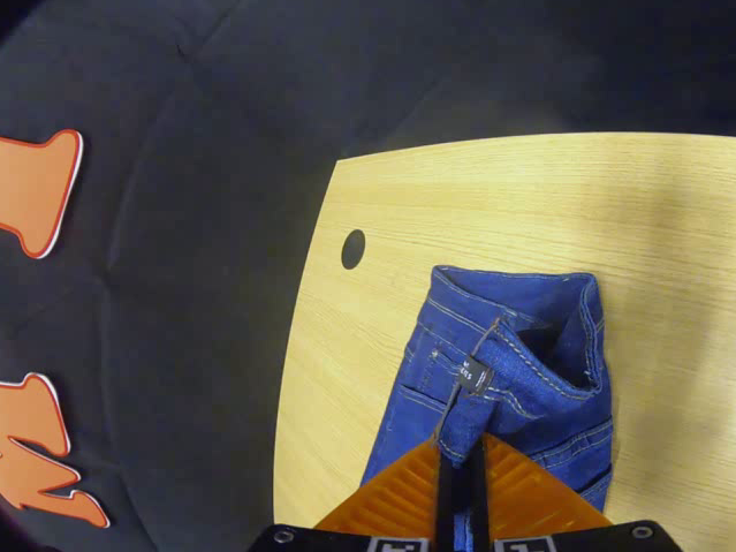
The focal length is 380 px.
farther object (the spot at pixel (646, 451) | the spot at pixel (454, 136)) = The spot at pixel (454, 136)
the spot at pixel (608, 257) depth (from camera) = 19.9 centimeters
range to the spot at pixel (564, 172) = 24.0 centimeters
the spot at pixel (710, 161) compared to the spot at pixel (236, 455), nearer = The spot at pixel (710, 161)
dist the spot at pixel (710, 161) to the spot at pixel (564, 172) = 11.3 centimeters
